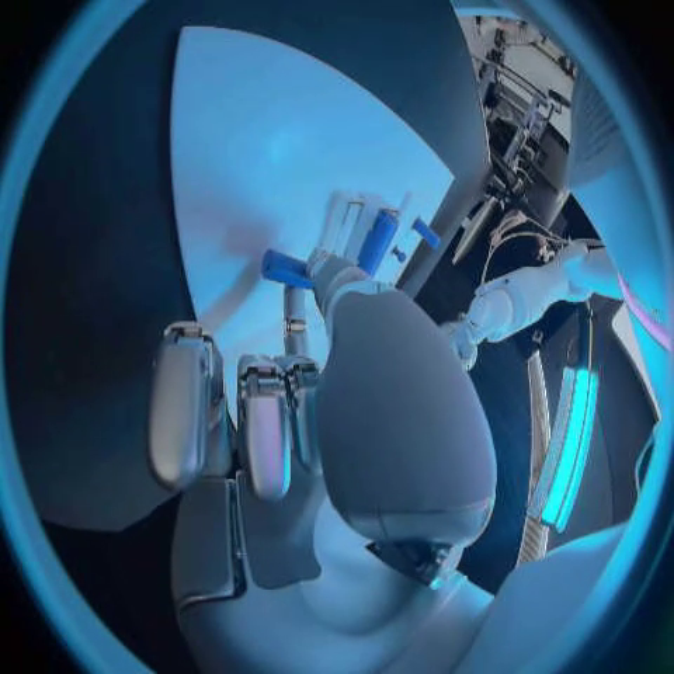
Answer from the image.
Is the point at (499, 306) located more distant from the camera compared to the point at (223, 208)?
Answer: yes
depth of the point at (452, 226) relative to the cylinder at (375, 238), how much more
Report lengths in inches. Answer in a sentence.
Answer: I'd say 12.0 inches.
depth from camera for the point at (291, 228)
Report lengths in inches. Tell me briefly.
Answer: Around 5.0 inches.
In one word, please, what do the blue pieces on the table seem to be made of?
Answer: Plastic
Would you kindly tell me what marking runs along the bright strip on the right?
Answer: A thin dark line runs lengthwise along it.
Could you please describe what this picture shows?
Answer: A round, wide-angle view shows a grey robotic hand holding a blue cylinder above a pale table with more blue pieces on it, with another robotic hand and a glowing strip to the right.
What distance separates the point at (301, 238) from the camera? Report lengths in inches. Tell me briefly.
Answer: 5.4 inches.
